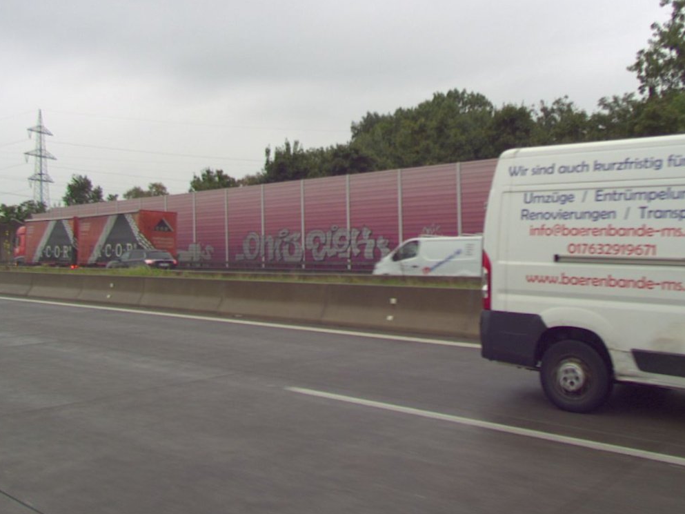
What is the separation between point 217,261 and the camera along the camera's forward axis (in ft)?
165

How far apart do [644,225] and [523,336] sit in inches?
59.1

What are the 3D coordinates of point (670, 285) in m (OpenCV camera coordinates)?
(2.69, 0.23, 5.57)

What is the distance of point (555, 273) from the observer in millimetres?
6317

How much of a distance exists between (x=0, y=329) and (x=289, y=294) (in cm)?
595

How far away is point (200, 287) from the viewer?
17292mm

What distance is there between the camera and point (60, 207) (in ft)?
260

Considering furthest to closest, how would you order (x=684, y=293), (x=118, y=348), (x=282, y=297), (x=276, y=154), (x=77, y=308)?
(x=276, y=154) → (x=77, y=308) → (x=282, y=297) → (x=118, y=348) → (x=684, y=293)

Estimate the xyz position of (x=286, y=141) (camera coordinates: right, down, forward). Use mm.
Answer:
(-4342, -8715, 53476)

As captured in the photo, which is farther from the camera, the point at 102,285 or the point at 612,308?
the point at 102,285

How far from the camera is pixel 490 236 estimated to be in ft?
22.3

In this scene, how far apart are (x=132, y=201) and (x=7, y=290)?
142 feet

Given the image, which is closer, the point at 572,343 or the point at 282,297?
the point at 572,343

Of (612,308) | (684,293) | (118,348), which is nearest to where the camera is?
(684,293)

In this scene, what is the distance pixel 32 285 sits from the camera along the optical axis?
2378 cm

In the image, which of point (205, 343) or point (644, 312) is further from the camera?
point (205, 343)

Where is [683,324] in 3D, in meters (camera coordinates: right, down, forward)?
(2.78, 0.53, 5.55)

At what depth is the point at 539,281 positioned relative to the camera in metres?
6.44

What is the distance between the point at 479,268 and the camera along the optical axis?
6.88 metres

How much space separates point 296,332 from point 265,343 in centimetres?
157

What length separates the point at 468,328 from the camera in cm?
696

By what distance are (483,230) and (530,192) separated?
0.61 m

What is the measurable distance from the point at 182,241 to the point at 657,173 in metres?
36.8
